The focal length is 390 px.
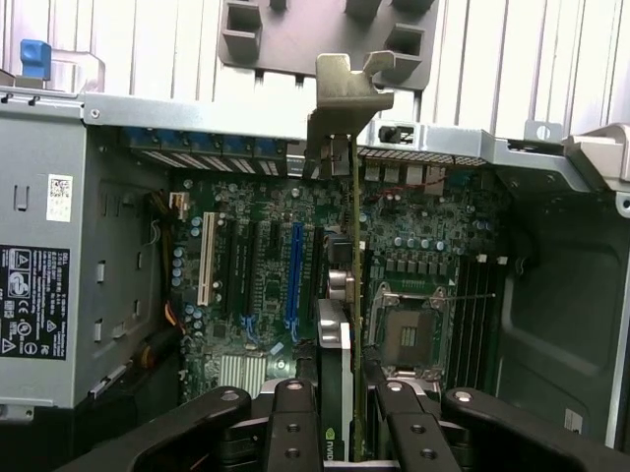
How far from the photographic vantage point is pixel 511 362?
0.362 metres

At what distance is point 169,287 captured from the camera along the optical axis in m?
0.358

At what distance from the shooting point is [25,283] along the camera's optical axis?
0.216 m

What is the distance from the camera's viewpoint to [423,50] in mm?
382

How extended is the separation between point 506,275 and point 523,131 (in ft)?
0.589

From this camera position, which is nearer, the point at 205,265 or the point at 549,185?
the point at 549,185

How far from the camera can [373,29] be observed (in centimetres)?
37.8

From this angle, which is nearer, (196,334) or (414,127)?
(414,127)

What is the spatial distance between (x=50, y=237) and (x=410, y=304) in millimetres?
296

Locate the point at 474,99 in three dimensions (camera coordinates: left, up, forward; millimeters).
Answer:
(-163, 143, 390)

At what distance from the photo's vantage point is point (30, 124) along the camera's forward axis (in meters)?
0.210

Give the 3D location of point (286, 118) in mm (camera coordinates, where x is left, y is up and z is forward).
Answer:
(15, 68, 215)

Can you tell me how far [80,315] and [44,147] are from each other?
9.6cm

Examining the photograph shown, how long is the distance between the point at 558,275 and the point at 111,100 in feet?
1.104

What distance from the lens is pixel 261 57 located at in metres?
0.374

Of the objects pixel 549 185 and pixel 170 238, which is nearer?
pixel 549 185

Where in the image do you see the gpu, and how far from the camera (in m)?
(339, 340), 0.132 m

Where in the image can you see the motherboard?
[256,266]

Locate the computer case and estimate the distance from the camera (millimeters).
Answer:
[197,113], 212 millimeters

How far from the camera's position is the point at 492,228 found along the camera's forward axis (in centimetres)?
37.7
